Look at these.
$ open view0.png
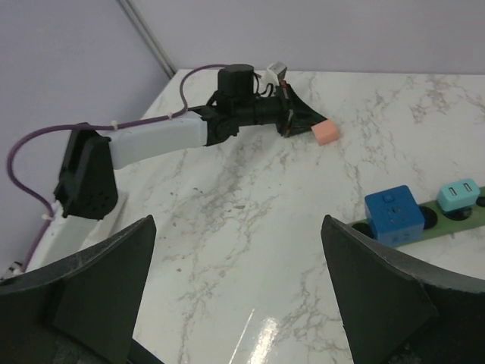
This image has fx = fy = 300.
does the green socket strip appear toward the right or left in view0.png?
Right
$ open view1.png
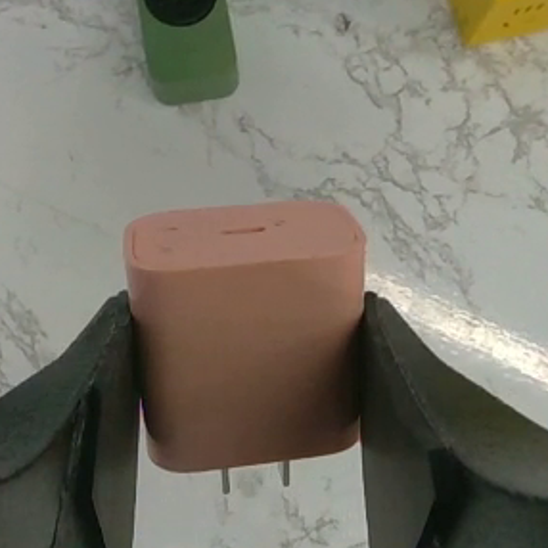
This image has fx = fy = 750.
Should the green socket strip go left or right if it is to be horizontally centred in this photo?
Right
